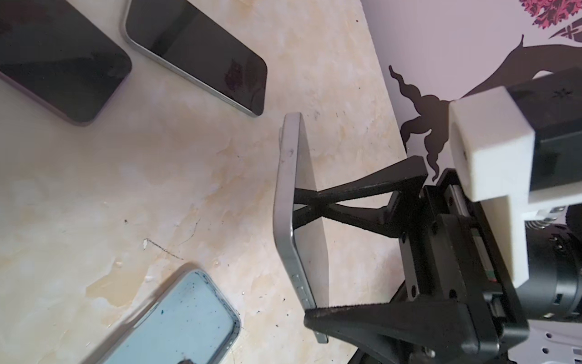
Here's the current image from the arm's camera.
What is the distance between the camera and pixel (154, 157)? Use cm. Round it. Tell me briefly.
From the viewpoint of this photo, pixel (154, 157) is 26 centimeters away.
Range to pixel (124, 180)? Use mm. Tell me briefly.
Pixel (124, 180) lies at roughly 241 millimeters from the camera.
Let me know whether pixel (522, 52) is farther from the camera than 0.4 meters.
yes
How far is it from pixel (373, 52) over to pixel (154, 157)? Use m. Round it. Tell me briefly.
The distance separating pixel (373, 52) and pixel (154, 157) is roughly 0.49 meters.
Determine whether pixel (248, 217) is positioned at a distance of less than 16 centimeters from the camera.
no
